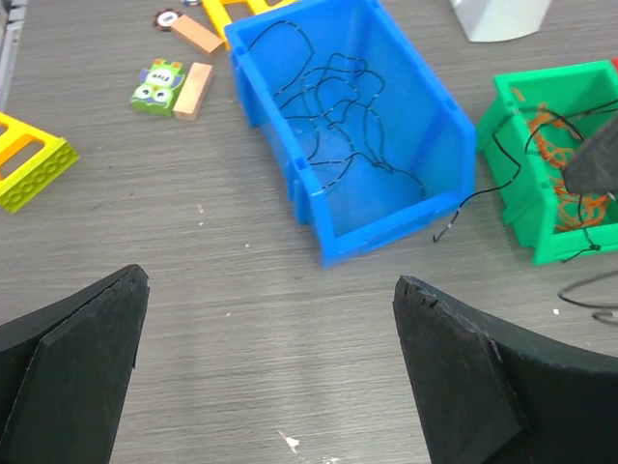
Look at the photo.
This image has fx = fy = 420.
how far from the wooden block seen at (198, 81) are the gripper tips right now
411 millimeters
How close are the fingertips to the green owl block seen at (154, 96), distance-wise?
407 millimeters
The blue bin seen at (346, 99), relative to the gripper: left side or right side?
Right
